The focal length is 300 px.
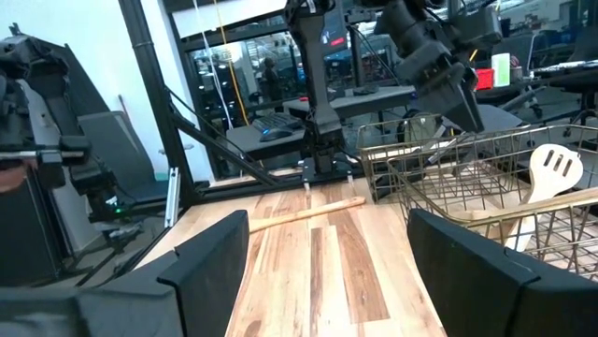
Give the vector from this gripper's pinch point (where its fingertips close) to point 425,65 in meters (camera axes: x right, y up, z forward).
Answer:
(0.126, 0.136, 0.233)

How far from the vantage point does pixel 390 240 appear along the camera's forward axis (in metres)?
0.462

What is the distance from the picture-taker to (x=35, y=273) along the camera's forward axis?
87.99 inches

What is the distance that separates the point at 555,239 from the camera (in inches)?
15.36

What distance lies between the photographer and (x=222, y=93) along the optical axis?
149.55 inches

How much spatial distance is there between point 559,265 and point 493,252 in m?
0.381

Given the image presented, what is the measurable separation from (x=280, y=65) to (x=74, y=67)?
2160mm

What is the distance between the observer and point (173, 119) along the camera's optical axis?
0.711 metres

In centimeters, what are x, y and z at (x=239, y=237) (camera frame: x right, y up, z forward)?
(-2.0, -2.1, 9.2)

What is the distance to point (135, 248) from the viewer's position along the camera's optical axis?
0.627 meters

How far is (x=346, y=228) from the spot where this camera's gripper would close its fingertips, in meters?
0.426

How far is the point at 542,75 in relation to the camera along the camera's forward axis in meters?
2.244

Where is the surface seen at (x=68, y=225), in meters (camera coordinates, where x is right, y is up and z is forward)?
(-1.954, -0.467, 2.470)

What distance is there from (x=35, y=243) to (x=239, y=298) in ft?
8.683

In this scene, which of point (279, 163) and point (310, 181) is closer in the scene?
point (310, 181)

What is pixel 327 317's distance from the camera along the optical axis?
33.6 centimetres

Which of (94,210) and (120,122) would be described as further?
(120,122)

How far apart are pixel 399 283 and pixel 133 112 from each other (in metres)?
3.602

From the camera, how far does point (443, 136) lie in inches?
21.75

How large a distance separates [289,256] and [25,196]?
101.22 inches

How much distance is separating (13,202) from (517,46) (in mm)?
4347

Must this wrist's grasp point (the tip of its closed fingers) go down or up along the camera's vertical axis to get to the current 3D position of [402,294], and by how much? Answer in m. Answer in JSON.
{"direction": "down", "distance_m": 0.127}

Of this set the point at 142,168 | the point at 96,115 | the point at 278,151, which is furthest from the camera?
the point at 142,168

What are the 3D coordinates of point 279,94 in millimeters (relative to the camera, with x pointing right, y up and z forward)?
(-333, 970, 3961)

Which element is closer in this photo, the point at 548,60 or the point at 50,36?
the point at 50,36

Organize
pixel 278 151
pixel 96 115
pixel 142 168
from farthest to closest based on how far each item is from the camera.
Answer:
1. pixel 142 168
2. pixel 96 115
3. pixel 278 151

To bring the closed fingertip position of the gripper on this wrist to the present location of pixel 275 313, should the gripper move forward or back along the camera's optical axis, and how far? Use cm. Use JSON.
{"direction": "forward", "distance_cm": 25.0}
